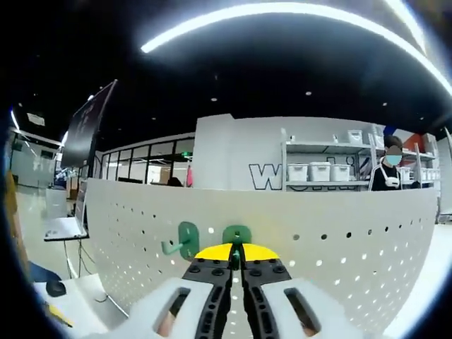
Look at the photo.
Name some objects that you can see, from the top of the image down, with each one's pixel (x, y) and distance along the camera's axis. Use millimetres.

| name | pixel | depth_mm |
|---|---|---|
| white storage bin | [352, 136] | 1729 |
| metal storage shelf | [304, 147] | 2048 |
| white storage bin | [318, 171] | 1783 |
| white storage bin | [296, 172] | 1873 |
| white storage bin | [338, 172] | 1692 |

